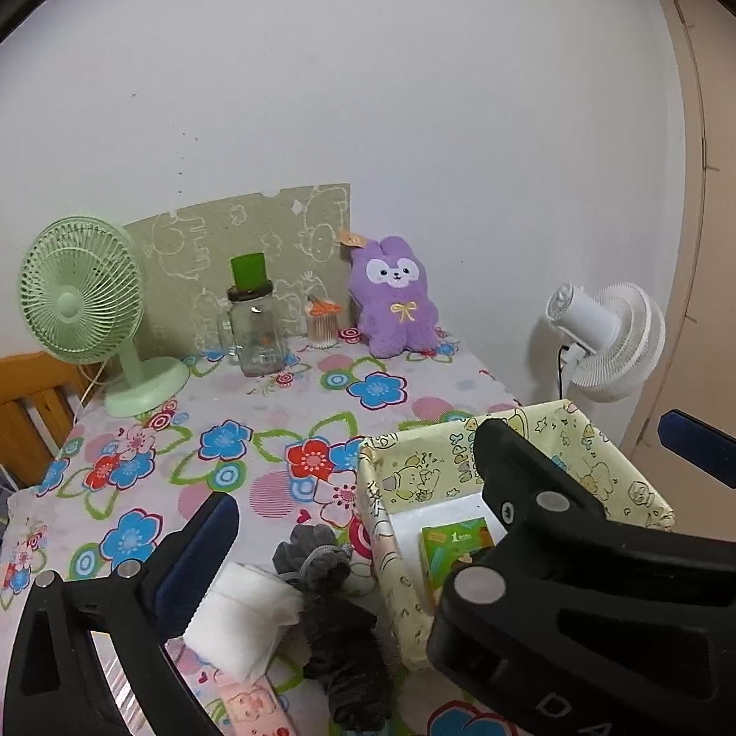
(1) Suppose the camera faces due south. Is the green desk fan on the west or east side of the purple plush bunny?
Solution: East
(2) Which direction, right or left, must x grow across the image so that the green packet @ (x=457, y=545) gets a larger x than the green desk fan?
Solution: Right
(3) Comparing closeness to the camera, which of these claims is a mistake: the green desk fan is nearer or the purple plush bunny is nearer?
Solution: The purple plush bunny is nearer
